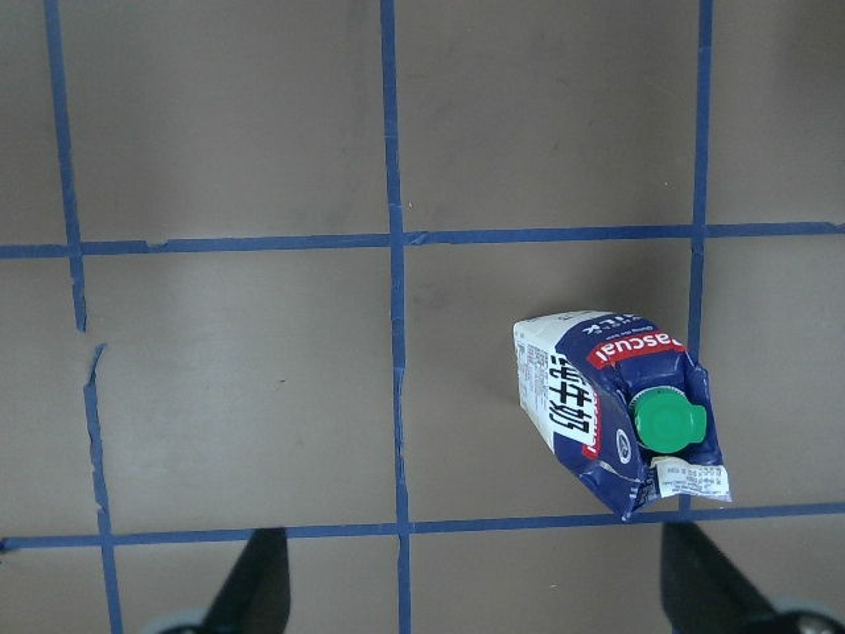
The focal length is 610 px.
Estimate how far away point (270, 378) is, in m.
0.490
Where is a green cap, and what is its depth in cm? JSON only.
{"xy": [670, 423], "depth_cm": 30.4}
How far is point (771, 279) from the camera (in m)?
0.492
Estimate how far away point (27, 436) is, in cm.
49.1
